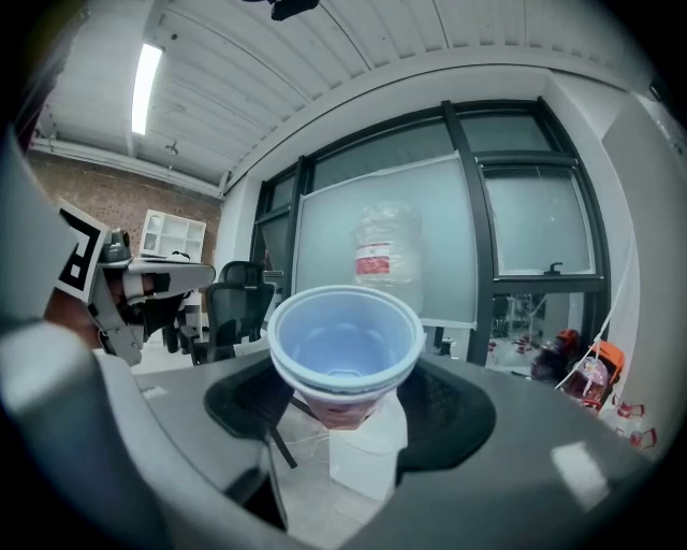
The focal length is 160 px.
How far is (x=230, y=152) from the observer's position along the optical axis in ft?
5.637

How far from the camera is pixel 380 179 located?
1.218m

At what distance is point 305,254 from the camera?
5.226 feet

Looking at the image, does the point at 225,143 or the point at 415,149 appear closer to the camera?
the point at 415,149

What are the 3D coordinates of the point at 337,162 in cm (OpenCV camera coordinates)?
(-10.6, -120.7, 159.7)

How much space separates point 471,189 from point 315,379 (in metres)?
1.198

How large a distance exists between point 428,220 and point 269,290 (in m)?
1.218

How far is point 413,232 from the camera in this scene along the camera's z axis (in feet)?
1.628

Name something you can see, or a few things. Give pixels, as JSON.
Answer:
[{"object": "ceiling strip light", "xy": [143, 89]}]

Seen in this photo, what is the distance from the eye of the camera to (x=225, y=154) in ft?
5.687

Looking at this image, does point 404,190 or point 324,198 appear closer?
point 404,190

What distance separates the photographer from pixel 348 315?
9.6 centimetres

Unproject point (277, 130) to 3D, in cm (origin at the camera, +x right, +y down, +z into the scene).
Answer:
(-83.1, -168.3, 147.9)

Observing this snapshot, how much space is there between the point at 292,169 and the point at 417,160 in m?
1.568

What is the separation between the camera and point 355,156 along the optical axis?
1473 millimetres

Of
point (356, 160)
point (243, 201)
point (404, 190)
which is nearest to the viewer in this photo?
point (404, 190)

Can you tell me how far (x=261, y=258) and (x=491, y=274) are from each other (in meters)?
2.453

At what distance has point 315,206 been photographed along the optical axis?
1.580m
